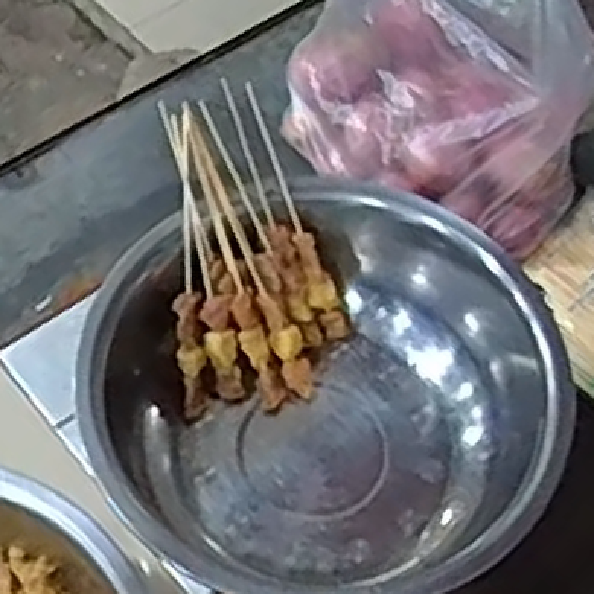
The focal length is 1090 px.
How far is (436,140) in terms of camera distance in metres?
0.81

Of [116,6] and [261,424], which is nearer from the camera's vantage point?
[261,424]

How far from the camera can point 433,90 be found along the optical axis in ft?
2.67

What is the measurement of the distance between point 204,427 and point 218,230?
14.0 cm

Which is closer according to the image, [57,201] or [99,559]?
[99,559]

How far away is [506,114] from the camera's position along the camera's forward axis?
74.7 centimetres

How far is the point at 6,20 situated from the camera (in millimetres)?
2225

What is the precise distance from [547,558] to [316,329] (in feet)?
0.73

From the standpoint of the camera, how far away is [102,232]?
877 millimetres

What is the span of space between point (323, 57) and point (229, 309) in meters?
0.23

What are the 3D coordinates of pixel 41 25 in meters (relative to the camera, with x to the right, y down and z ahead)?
(-0.531, -0.565, 2.229)

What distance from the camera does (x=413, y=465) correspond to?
76.5 cm

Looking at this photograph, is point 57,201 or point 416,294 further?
point 57,201

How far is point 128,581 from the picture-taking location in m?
0.60

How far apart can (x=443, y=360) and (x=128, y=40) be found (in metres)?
1.60

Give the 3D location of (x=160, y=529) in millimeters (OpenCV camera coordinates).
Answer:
(-75, 128, 612)

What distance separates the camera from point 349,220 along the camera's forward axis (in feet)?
2.58

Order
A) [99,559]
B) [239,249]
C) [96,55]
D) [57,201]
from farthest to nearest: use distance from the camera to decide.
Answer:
[96,55], [57,201], [239,249], [99,559]

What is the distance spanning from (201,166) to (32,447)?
0.22m

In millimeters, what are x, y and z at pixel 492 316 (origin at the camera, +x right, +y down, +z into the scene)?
(135, 13, 761)

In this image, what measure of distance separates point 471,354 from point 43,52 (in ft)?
5.44

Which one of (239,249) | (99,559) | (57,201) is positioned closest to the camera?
(99,559)

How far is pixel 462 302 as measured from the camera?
0.77 meters
